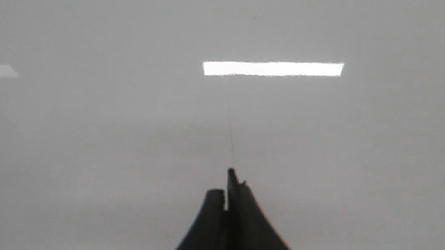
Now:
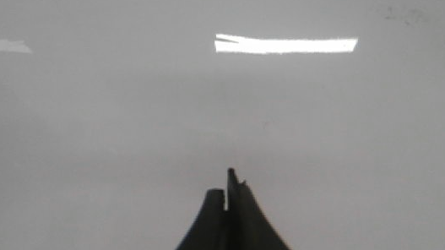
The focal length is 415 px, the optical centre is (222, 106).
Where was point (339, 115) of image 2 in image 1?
[333, 5]
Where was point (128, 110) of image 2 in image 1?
[100, 6]
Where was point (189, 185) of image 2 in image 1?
[167, 88]
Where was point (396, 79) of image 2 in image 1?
out of view
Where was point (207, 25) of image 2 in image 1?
out of view
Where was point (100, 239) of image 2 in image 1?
[65, 153]
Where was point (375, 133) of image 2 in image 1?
[374, 24]
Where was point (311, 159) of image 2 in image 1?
[303, 54]
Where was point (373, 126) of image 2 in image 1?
[372, 16]
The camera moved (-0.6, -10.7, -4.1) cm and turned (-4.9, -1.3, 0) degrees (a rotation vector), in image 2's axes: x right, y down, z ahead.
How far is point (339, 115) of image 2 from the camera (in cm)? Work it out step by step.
Same point in image 1: (333, 5)
Lens distortion: small
Corrected for the turn = (333, 5) rotated by (4.9, 1.3, 0) degrees = (346, -34)
Disparity in y = -34 − 115 = -149 px
Pixels from centre = -34 − 106 = -140 px
Depth = (focal length × move down − pixels from centre × move ahead) / disparity = (415 × (-10.7) − (-140) × (-4.1)) / (-149) = (-4440.5 − 574) / (-149) = -5014.5 / (-149) = 33.7 cm
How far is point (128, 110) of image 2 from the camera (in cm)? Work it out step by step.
Same point in image 1: (100, 6)
Lens distortion: small
Corrected for the turn = (100, 6) rotated by (4.9, 1.3, 0) degrees = (107, -32)
Disparity in y = -32 − 110 = -142 px
Pixels from centre = -32 − 106 = -138 px
Depth = (focal length × move down − pixels from centre × move ahead) / disparity = (415 × (-10.7) − (-138) × (-4.1)) / (-142) = (-4440.5 − 565.8) / (-142) = -5006.3 / (-142) = 35.3 cm
